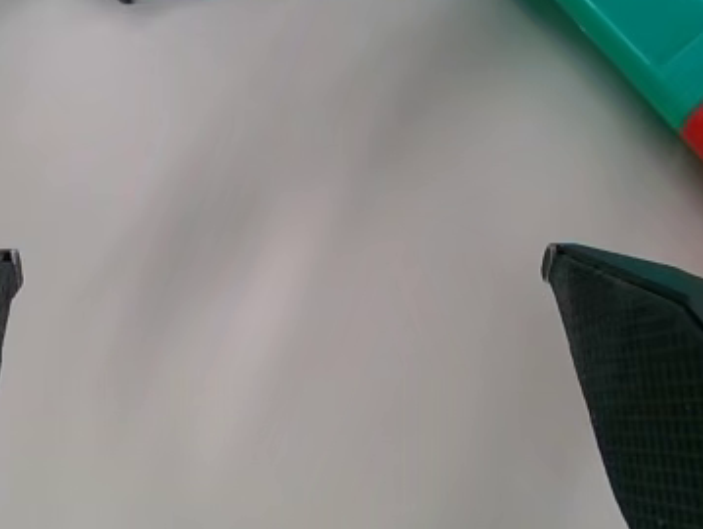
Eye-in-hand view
The distance from the camera to point (163, 365) is 180 mm.
The distance from the camera to point (134, 477) is 164 mm.
The distance from the camera to point (292, 267) is 199 mm.
The distance from the camera to point (394, 373) is 183 mm.
The distance from the camera to point (110, 189) is 210 mm.
The distance from the camera to point (371, 112) is 234 mm.
Relative to the camera, point (645, 461) sits at a depth of 86 mm.
distance from point (394, 373) to point (292, 267) is roughly 38 mm
